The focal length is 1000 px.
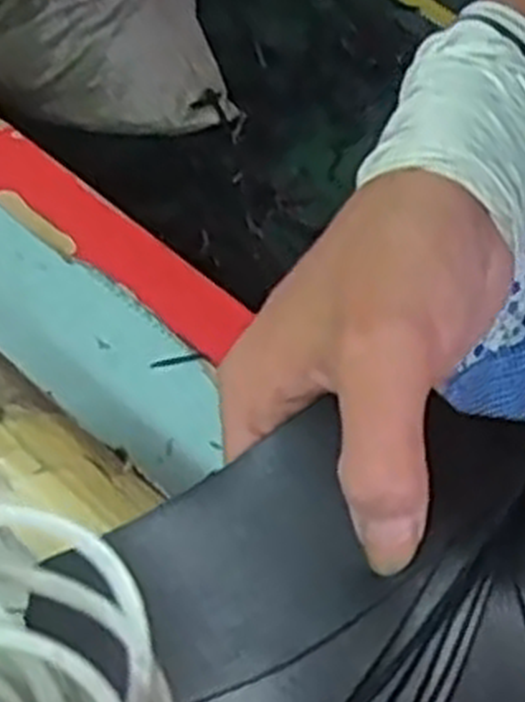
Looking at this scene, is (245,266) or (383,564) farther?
(245,266)

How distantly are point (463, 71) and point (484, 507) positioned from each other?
4.97 inches

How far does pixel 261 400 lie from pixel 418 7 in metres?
1.936

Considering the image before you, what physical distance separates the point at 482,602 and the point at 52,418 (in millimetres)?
168

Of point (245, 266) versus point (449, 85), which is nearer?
point (449, 85)

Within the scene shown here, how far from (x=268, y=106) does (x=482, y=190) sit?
1.592 m

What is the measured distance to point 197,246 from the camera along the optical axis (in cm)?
152.4

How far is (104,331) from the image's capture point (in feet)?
1.785

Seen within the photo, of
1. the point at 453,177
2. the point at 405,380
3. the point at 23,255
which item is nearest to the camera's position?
the point at 405,380

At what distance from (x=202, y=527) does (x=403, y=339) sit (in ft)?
0.268

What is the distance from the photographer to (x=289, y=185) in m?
1.693

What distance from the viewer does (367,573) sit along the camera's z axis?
0.860 feet

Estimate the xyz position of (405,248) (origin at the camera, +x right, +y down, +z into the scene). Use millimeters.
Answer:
(37, -26, 259)

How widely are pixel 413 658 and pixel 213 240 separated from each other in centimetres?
130.6

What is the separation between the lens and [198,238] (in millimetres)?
1533

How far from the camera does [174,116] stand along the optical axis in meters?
1.696

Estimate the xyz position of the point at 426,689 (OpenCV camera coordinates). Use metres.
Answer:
(0.043, 0.088, 0.253)

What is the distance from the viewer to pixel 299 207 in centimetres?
166.2

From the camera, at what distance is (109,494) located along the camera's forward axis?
33.1cm

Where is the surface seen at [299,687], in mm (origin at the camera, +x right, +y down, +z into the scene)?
(10, 88, 256)

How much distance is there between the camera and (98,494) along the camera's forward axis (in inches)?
12.98

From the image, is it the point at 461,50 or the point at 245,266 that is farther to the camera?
the point at 245,266

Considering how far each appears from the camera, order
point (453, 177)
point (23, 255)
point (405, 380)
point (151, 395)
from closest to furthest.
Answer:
point (405, 380), point (453, 177), point (151, 395), point (23, 255)
